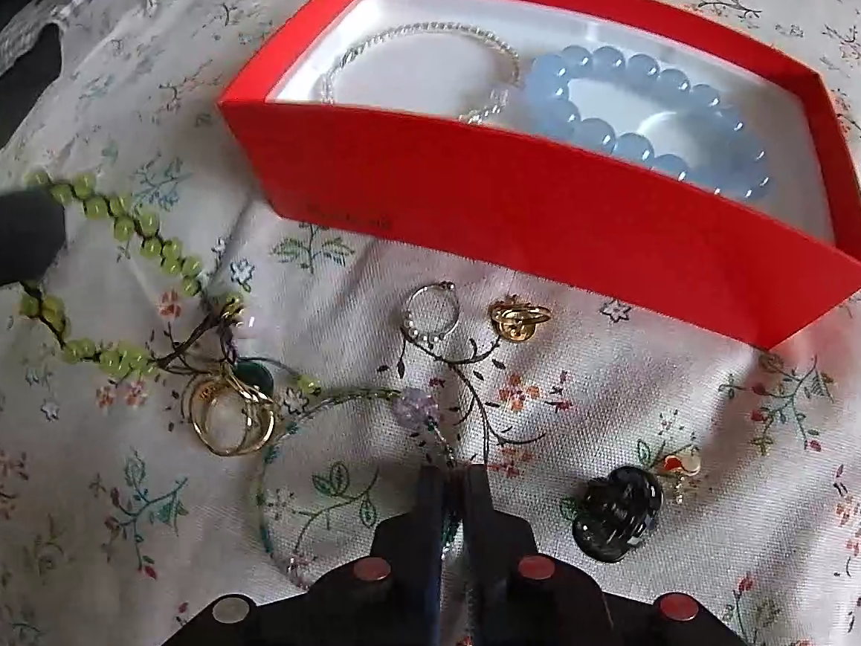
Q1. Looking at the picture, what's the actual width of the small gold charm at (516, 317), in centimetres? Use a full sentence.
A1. The width of the small gold charm at (516, 317) is 1.4 centimetres.

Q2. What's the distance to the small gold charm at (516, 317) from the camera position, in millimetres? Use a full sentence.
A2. Measured from the camera, the small gold charm at (516, 317) is 133 millimetres away.

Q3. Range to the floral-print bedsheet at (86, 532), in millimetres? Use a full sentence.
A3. The z-distance from the camera to the floral-print bedsheet at (86, 532) is 113 millimetres.

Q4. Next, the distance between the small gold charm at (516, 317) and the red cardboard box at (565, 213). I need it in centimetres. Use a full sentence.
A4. From the small gold charm at (516, 317) to the red cardboard box at (565, 213) it is 3.7 centimetres.

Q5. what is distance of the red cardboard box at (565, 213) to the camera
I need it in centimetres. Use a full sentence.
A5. From where the picture was taken, the red cardboard box at (565, 213) is about 10.5 centimetres away.

